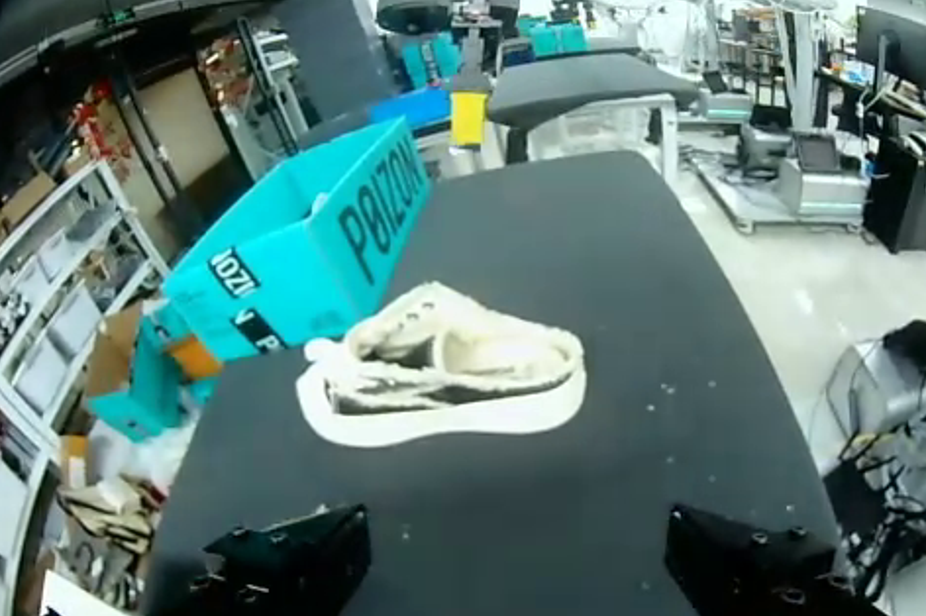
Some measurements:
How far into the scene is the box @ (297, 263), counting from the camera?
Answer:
From the viewpoint of this photo, the box @ (297, 263) is 0.389 m away.
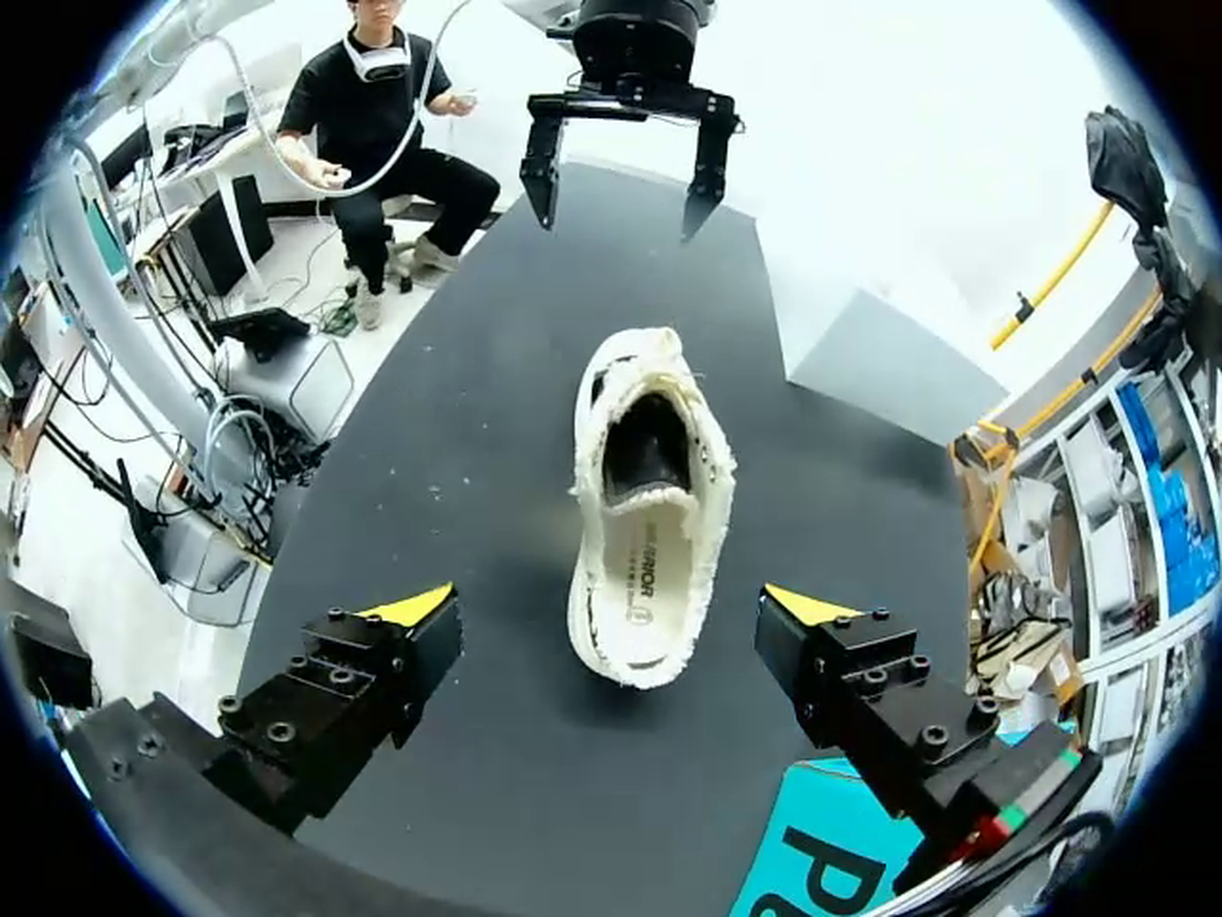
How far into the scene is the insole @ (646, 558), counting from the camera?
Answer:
From the viewpoint of this photo, the insole @ (646, 558) is 0.230 m away.
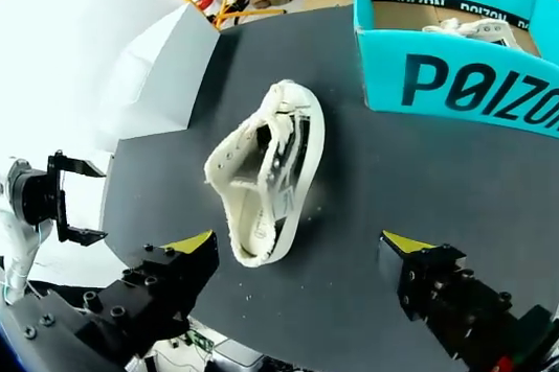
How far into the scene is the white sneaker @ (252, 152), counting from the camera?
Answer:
From the viewpoint of this photo, the white sneaker @ (252, 152) is 0.289 m away.
